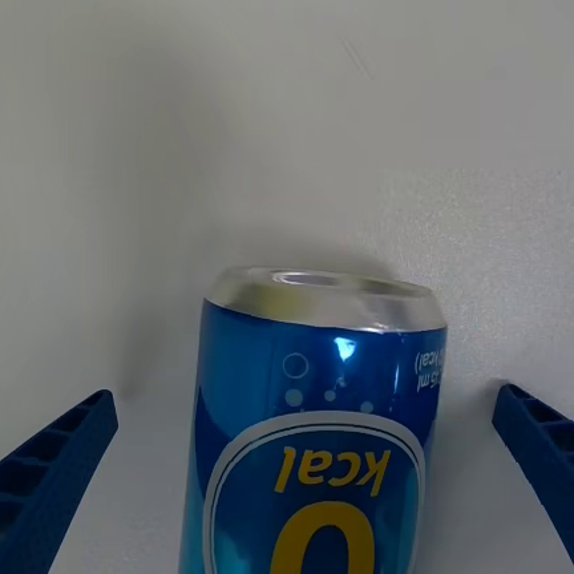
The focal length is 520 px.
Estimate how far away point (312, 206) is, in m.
0.137
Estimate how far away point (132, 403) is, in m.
0.143
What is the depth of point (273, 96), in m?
0.137
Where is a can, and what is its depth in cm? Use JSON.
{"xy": [312, 488], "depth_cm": 9.0}
